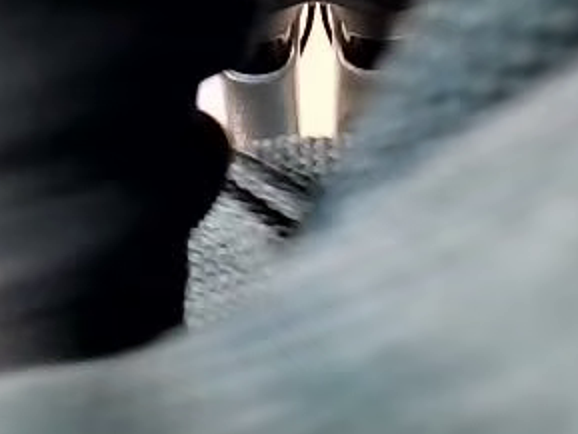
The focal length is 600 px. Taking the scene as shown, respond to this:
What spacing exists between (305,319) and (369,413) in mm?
36

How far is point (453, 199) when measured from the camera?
0.077 meters

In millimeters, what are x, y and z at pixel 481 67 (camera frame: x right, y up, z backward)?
(32, 24, -98)

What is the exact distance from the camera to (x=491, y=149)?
8.0 cm

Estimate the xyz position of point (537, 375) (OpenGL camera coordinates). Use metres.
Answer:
(0.034, -0.022, -0.081)

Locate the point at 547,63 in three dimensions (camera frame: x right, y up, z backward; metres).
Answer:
(0.040, 0.024, -0.093)

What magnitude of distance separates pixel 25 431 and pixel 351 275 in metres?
0.053

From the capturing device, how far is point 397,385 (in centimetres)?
8.3

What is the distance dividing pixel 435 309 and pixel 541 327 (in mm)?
15

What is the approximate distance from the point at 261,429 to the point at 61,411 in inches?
0.90

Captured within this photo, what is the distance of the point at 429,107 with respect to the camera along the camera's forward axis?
10.1cm

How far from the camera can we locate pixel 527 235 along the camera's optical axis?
3.75 inches

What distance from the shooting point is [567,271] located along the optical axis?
0.089 meters

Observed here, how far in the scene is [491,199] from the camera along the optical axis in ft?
0.247

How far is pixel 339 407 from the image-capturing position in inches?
2.33

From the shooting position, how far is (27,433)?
0.066m

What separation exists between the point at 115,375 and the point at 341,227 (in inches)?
1.35
